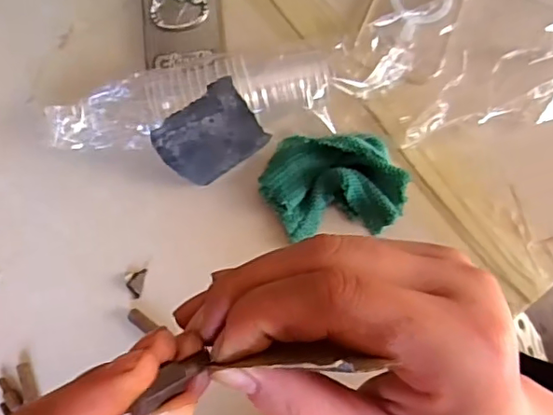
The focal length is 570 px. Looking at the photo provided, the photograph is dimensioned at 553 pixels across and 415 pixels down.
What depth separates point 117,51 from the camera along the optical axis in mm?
556

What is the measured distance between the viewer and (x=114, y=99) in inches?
18.81

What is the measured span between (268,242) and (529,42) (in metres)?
0.270

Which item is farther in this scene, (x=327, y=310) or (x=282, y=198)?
(x=282, y=198)

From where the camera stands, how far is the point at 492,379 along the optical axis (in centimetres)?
15.6

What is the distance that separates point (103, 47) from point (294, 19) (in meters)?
0.184

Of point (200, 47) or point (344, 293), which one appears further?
point (200, 47)

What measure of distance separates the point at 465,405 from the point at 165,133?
0.356 m

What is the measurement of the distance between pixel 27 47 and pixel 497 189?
45.3cm

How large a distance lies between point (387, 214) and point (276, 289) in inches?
12.42

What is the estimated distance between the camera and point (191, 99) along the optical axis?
0.460m

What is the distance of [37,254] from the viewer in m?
0.496

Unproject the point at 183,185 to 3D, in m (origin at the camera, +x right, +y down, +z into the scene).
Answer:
(-0.082, -0.019, 0.509)

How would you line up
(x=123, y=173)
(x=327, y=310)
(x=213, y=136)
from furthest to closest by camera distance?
(x=123, y=173)
(x=213, y=136)
(x=327, y=310)

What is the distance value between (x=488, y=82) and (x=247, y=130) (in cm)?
20.7

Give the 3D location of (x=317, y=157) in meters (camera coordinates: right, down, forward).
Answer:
(0.036, -0.043, 0.488)

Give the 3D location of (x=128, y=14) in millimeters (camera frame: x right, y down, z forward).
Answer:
(-143, -187, 568)

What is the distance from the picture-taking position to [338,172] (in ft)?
1.512

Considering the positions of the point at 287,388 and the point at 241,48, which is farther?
the point at 241,48

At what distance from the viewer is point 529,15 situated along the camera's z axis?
1.524ft

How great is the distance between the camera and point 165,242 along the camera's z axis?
49.8 cm

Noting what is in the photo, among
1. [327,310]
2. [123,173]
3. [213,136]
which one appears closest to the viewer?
[327,310]

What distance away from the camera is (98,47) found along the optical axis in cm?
55.9
